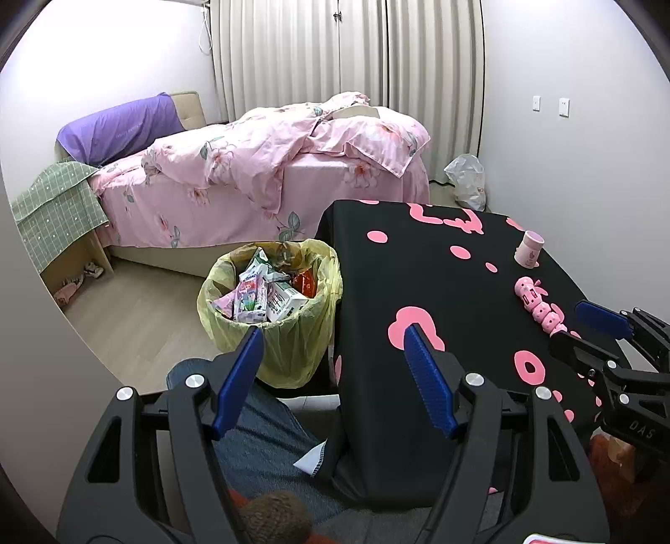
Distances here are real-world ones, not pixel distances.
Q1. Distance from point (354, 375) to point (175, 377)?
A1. About 269 millimetres.

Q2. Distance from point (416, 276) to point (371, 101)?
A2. About 2205 millimetres.

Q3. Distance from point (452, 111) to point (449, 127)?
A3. About 152 millimetres.

